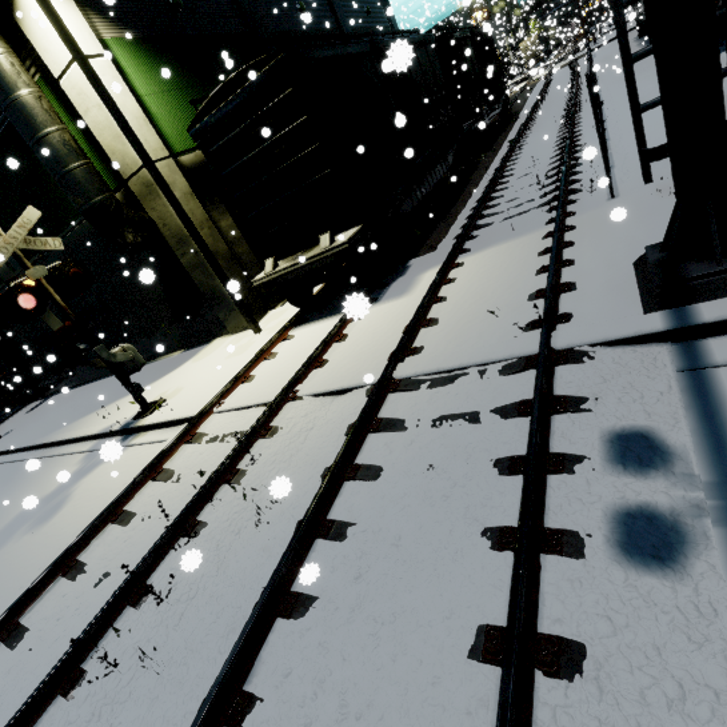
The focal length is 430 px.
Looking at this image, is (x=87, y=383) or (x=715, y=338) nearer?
(x=715, y=338)

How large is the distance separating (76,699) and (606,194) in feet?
35.0

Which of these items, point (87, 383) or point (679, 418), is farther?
point (87, 383)

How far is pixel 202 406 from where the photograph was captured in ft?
28.8

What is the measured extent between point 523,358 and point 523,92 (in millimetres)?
42641

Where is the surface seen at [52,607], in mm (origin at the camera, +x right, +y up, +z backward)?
(-4057, -3185, -5340)

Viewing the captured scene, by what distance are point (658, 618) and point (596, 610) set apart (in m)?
0.31

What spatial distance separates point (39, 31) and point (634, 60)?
40.1ft

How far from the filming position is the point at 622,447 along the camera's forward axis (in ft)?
11.7

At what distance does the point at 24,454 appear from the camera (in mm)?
13740

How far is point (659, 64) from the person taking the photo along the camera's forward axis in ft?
13.0

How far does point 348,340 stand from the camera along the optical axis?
319 inches

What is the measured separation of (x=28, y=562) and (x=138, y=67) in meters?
12.1

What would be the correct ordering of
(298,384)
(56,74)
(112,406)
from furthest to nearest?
1. (112,406)
2. (56,74)
3. (298,384)

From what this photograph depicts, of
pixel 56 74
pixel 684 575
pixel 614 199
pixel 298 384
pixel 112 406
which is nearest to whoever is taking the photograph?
pixel 684 575

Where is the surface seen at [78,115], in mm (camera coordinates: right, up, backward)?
(-7329, 6351, -10785)

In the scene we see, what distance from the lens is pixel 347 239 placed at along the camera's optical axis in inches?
342

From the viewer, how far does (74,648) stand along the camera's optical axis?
4.19 m

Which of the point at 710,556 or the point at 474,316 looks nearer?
the point at 710,556

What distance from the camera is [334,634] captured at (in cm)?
328

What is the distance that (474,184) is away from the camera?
15584 mm

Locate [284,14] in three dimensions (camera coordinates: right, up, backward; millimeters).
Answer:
(-3247, 14262, -17625)

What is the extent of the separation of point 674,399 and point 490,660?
273 cm
